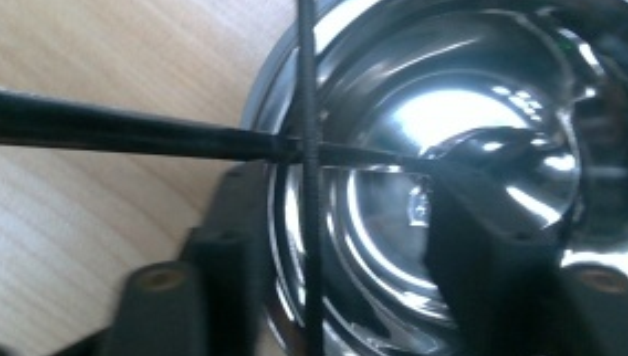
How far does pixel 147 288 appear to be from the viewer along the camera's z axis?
0.222 ft

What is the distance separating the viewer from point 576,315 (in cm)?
6.4

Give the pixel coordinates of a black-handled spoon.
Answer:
(60,122)

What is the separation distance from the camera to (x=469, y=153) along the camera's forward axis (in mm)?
156

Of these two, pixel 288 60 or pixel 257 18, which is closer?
pixel 288 60

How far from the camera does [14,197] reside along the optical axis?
170 mm

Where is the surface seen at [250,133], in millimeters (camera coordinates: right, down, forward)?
(-13, -9, 96)

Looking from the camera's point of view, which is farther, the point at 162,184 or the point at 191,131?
the point at 162,184

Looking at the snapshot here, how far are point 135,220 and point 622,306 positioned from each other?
0.494 ft

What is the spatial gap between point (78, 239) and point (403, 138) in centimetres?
12.2

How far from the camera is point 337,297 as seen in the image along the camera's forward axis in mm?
152

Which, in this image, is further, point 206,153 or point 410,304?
point 410,304

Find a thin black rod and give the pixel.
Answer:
(304, 18)

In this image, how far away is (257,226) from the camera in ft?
0.265

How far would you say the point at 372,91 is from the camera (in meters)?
0.152

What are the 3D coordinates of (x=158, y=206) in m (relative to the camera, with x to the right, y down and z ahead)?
(-0.056, 0.010, 0.172)

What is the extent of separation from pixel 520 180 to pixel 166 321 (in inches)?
5.00

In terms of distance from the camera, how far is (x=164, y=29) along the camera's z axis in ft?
0.549

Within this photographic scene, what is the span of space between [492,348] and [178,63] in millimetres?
137
